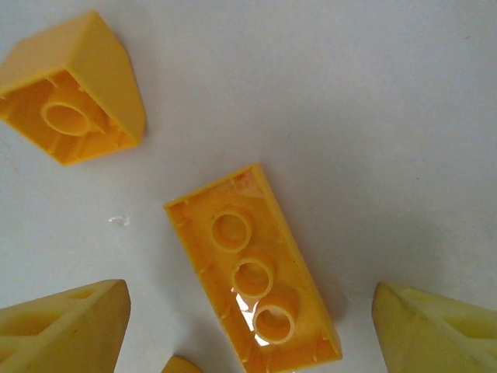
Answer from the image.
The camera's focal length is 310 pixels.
A lid slides in horizontally and hides the small yellow sloped lego at <74, 89> only after hiding the long yellow lego at <252, 276>. From which side of the image does it enter: right or left?
A) right
B) left
A
Counting pixel columns from the left edge, does the small yellow sloped lego at <74, 89> sit in a higher-numbered column than the long yellow lego at <252, 276>?
A) no
B) yes
A
